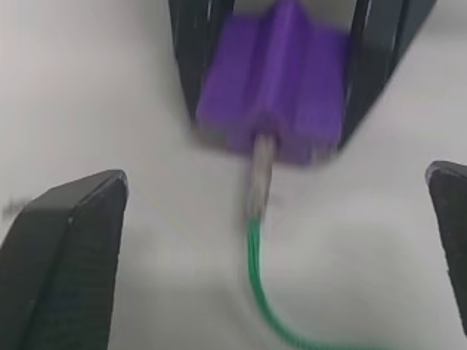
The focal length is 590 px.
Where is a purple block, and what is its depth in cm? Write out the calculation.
Position in the image: (274, 83)
Edge pixels: (214, 63), (342, 90)
Size in the image = sqrt((342 - 214)^2 + (90 - 63)^2) = 131 px
Real size: about 2.8 cm
Distance = focal length * real size / size in the image = 590 * 2.8 / 131 = 12.6 cm
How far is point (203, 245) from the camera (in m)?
0.12
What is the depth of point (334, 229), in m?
0.13
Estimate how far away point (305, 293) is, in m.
0.12
